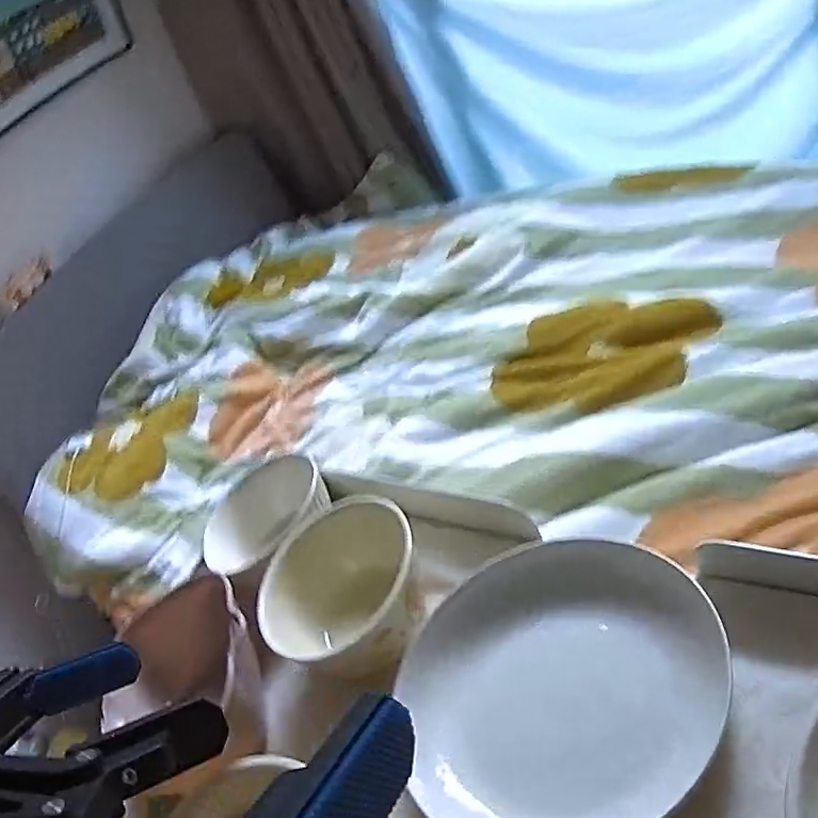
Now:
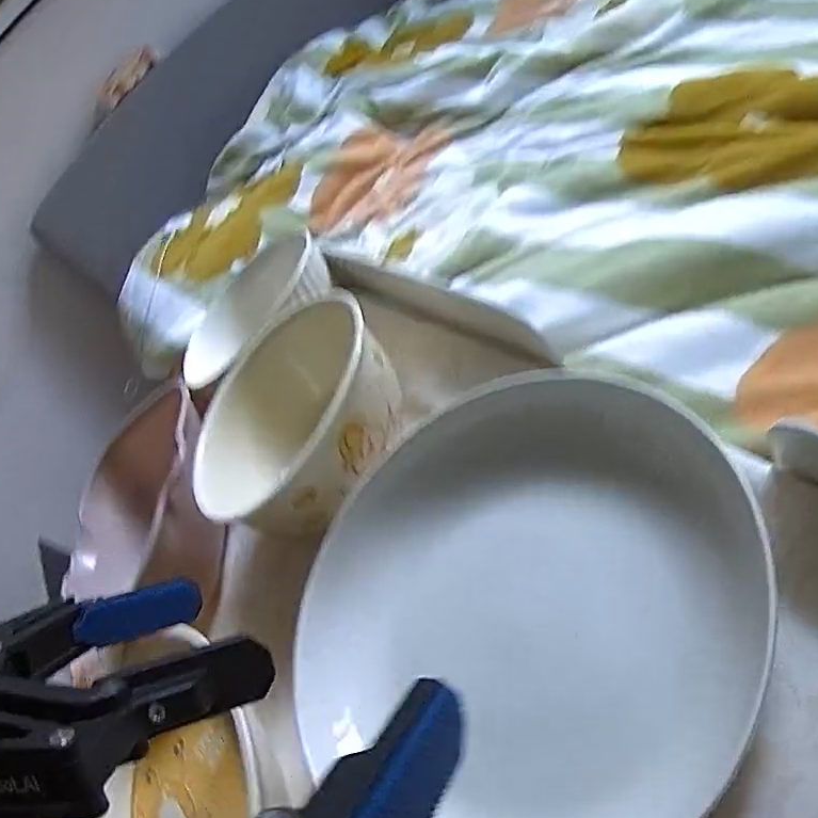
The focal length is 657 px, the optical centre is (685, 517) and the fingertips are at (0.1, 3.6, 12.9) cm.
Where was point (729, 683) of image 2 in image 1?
[706, 694]
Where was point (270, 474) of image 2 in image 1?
[316, 635]
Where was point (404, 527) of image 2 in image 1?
[461, 652]
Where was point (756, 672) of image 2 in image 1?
[723, 684]
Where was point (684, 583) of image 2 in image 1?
[663, 647]
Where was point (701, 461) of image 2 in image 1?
[661, 573]
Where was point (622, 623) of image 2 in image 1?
[629, 677]
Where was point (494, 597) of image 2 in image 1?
[535, 682]
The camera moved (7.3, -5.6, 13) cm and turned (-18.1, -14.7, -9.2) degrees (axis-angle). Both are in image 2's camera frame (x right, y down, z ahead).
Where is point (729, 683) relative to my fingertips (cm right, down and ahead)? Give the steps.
Same point in image 1: (706, 694)
Lens distortion: small
With the camera's turn undone = (706, 694) rotated by (18.1, 14.7, 9.2) degrees = (864, 499)
Parallax in y = 499 - 683 = -184 px
Pixels from centre = 499 - 517 = -18 px
Depth = (focal length * move down - pixels from centre * move ahead) / parallax = (657 * (-5.6) - (-18) * 13) / (-184) = (-3679.2 - (-234)) / (-184) = -3445.2 / (-184) = 18.7 cm
Right of the camera: about 1.3 cm
Down from the camera: about 4.9 cm
Offset = (right, down, depth) - fingertips = (1.3, 4.9, 18.7) - (0.1, 3.6, 12.9) = (1.2, 1.3, 5.8) cm
Between the fingers? no
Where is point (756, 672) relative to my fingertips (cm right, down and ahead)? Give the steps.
Same point in image 1: (723, 684)
Lens distortion: small
With the camera's turn undone = (723, 684) rotated by (18.1, 14.7, 9.2) degrees = (884, 493)
Parallax in y = 493 - 672 = -179 px
Pixels from centre = 493 - 517 = -24 px
Depth = (focal length * move down - pixels from centre * move ahead) / parallax = (657 * (-5.6) - (-24) * 13) / (-179) = (-3679.2 - (-312)) / (-179) = -3367.2 / (-179) = 18.8 cm
Right of the camera = (x - centre x) * depth / focal length = (756 - 685) * 18.8 / 657 = 2.0 cm
Down from the camera = (y - centre y) * depth / focal length = (672 - 517) * 18.8 / 657 = 4.4 cm
Offset = (right, down, depth) - fingertips = (2.0, 4.4, 18.8) - (0.1, 3.6, 12.9) = (1.9, 0.8, 5.9) cm
Between the fingers? no
